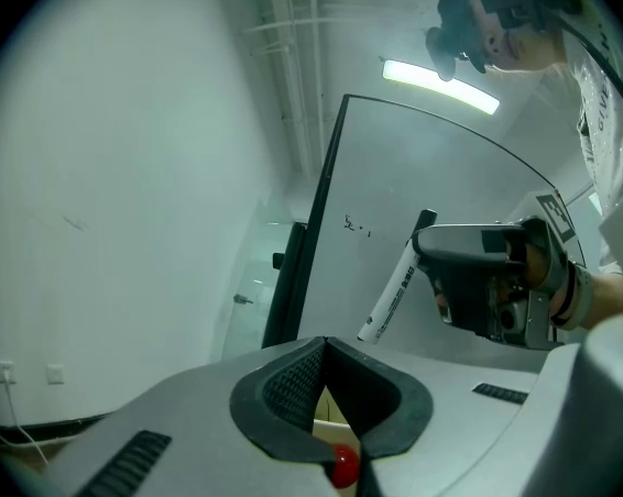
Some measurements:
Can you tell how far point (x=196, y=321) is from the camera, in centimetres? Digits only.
127.2

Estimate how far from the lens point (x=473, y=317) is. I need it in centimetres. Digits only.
11.2

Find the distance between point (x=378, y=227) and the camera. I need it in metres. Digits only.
0.251

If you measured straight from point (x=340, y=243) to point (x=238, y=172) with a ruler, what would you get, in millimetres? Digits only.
1753

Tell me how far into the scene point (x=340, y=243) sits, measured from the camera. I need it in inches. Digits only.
9.6

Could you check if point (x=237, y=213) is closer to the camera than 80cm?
no

